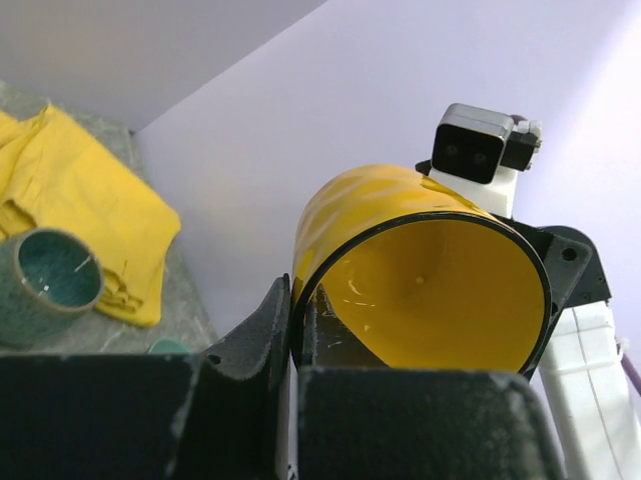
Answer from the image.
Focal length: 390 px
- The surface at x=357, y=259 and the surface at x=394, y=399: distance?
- 16.3 cm
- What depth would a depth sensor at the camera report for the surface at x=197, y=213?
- 74.8 cm
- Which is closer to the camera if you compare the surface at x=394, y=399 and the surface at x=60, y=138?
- The surface at x=394, y=399
